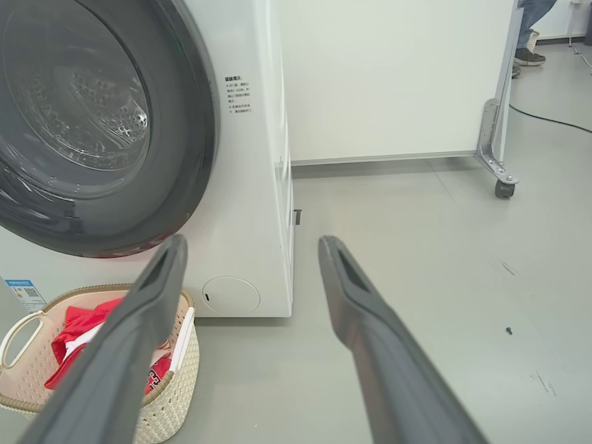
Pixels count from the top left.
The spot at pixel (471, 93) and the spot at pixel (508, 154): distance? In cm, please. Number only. 32.6
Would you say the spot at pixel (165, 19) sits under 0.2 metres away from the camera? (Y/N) N
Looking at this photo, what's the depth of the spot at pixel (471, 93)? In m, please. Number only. 0.940
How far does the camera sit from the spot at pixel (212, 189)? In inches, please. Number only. 17.8
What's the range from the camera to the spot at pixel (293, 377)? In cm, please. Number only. 54.3
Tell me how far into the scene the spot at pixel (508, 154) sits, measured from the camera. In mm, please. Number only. 1162
